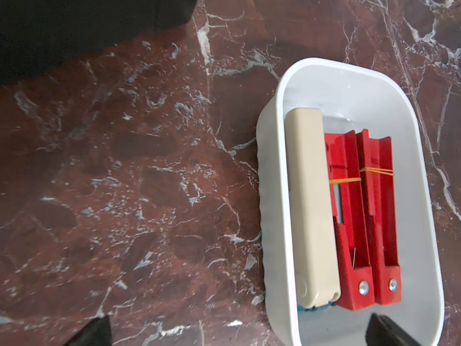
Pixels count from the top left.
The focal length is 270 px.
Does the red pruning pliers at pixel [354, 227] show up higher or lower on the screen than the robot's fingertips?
higher
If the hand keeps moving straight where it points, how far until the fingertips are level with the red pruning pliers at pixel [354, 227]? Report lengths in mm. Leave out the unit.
130
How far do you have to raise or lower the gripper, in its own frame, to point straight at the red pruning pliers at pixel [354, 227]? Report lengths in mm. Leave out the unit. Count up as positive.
-57
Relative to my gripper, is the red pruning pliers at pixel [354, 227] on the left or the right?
right
